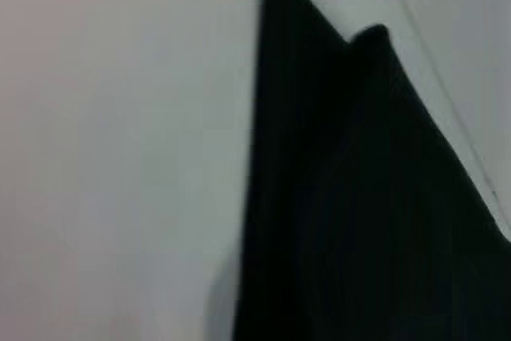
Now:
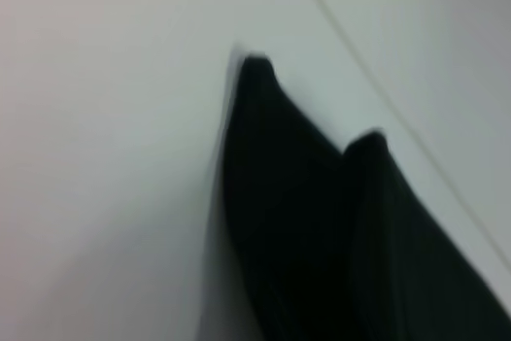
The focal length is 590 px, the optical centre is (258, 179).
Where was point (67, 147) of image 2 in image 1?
out of view
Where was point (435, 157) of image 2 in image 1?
[409, 14]
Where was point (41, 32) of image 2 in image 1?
out of view
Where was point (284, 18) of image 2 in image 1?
out of view
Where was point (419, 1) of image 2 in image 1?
out of view
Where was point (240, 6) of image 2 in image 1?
out of view
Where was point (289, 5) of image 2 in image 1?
out of view
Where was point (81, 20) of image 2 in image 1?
out of view
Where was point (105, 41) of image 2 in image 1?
out of view
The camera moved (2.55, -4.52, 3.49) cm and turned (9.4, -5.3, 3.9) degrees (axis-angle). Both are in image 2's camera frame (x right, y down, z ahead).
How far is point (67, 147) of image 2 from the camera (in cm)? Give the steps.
Match in image 1: out of view, so can't triangulate
Depth ≈ 18.0 cm
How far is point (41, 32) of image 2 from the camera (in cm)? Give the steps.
Match in image 1: out of view, so can't triangulate
Depth ≈ 18.4 cm
